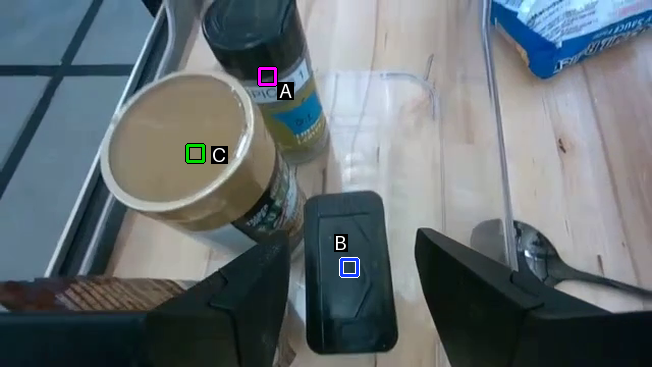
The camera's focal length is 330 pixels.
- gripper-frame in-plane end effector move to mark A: left: 3.9 centimetres, up: 5.1 centimetres
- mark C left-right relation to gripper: left
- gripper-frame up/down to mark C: up: 2.8 centimetres
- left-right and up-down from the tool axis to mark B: left: 0.3 centimetres, down: 1.1 centimetres
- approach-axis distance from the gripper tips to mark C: 1.2 centimetres
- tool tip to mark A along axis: 6.7 centimetres
